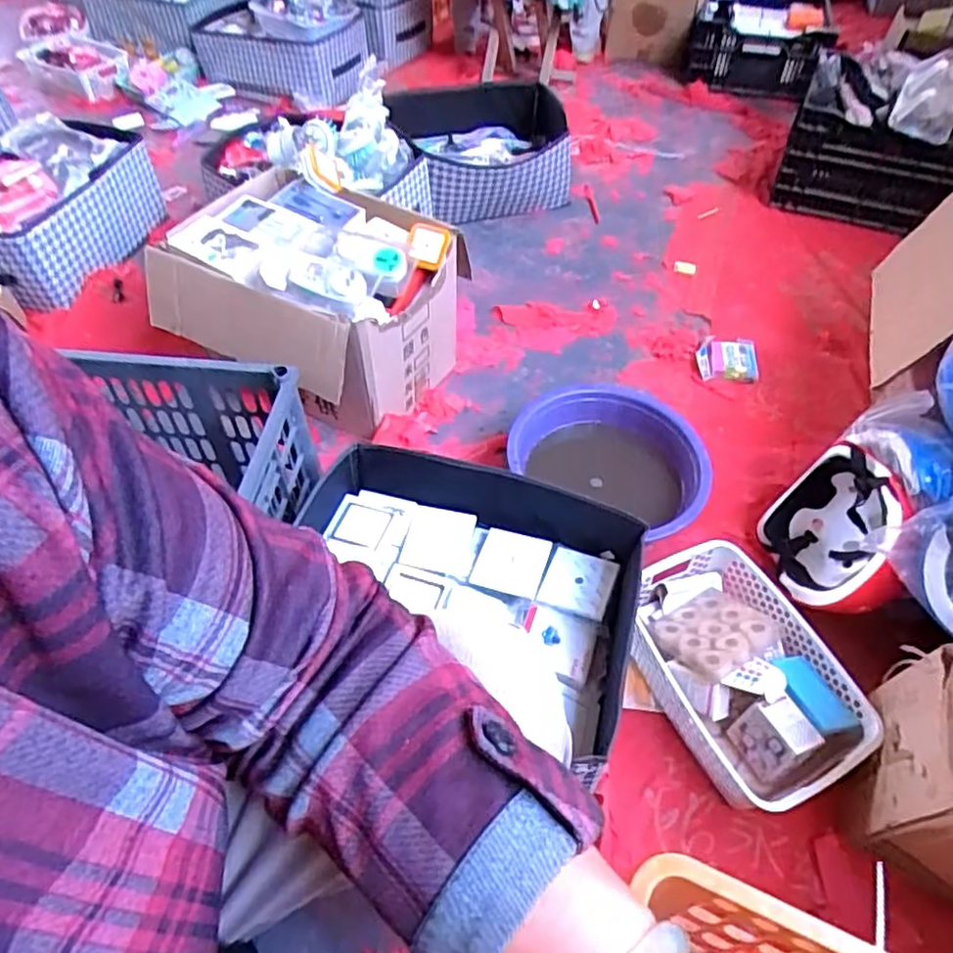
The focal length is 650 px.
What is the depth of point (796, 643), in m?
0.76
